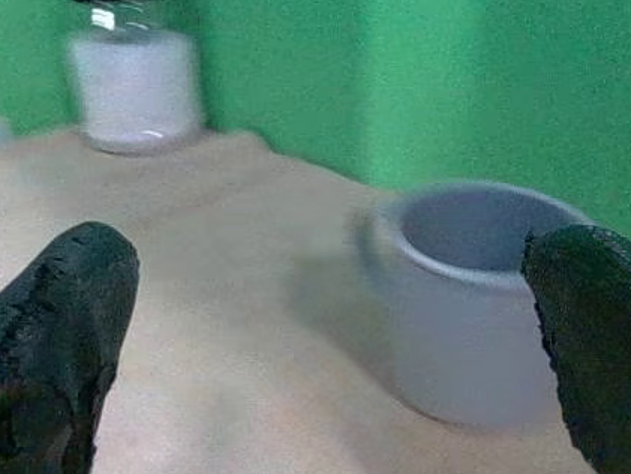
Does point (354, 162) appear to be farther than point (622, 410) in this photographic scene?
Yes

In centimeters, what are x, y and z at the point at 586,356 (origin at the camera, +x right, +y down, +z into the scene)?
(3.7, 1.6, 8.5)

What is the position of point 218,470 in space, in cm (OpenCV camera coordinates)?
(-3.5, 8.2, 21.8)

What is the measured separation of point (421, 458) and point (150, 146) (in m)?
0.36

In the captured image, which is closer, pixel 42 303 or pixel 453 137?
pixel 42 303

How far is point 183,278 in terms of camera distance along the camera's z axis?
0.33 m

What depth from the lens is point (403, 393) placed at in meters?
0.24

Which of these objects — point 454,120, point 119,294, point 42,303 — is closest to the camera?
point 42,303

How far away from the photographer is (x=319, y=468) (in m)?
0.22

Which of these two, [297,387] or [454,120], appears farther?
[454,120]

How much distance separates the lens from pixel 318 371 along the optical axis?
0.26 metres

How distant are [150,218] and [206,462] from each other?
0.21 m

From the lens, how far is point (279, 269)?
33.2 centimetres

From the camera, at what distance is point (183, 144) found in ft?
1.68

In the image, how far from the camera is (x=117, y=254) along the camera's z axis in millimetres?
90

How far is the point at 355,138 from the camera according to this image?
1.406 ft

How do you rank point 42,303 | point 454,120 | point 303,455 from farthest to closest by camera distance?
point 454,120
point 303,455
point 42,303

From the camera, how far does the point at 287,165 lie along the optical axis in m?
0.46

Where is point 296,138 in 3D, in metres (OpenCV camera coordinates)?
(-0.016, -0.078, 0.475)

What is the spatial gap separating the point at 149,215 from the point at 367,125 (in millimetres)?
160

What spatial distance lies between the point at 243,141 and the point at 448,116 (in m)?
0.20

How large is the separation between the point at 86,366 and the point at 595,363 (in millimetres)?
67

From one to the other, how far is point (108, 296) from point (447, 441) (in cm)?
17.1
